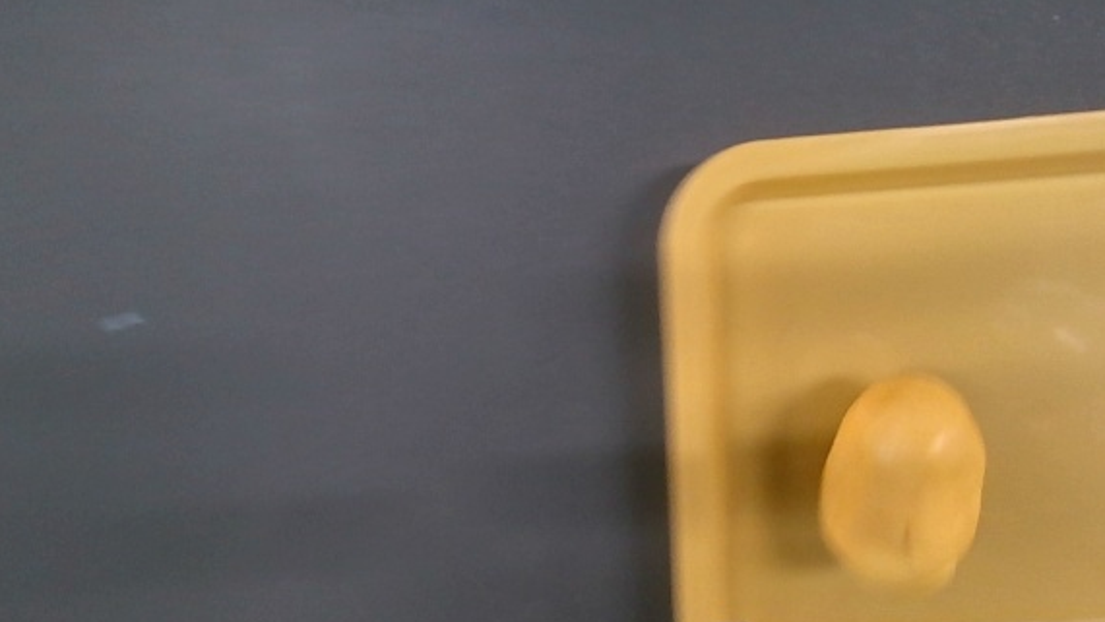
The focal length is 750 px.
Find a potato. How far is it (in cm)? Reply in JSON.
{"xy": [908, 460], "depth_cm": 29.6}
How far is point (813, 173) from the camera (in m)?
0.28
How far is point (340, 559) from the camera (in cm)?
36.2
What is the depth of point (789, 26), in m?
0.29
